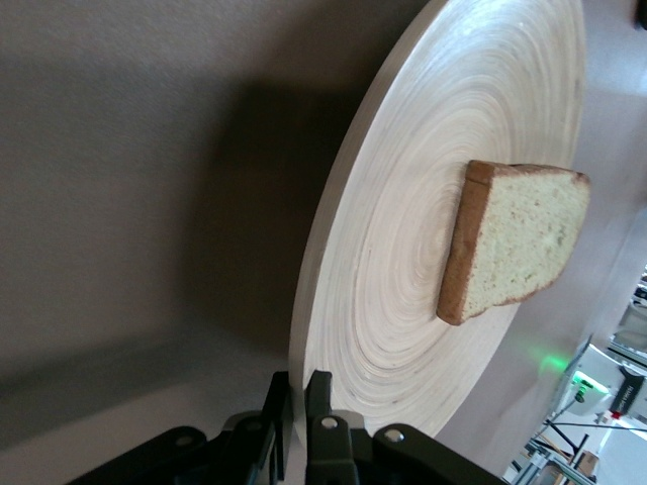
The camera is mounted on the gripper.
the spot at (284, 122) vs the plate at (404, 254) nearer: spot at (284, 122)
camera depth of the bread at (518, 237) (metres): 0.274
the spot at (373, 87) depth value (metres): 0.135
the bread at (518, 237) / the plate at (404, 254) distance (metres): 0.101
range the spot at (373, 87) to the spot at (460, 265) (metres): 0.154
